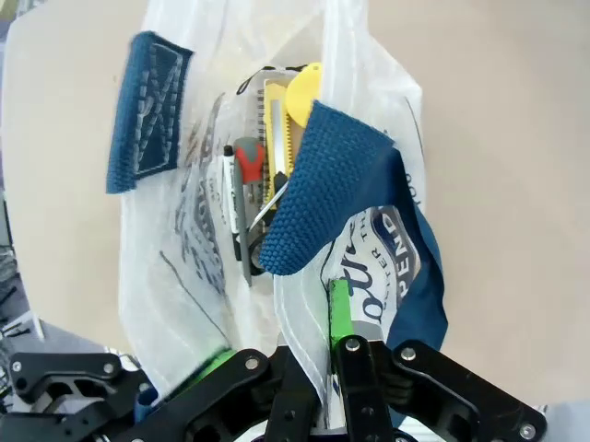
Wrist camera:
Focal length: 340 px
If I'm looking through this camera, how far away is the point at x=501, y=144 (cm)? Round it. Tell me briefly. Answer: 30 cm.
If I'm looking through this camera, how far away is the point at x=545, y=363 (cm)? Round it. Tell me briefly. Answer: 32 cm.
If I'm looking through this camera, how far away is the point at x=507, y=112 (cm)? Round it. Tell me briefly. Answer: 29 cm.
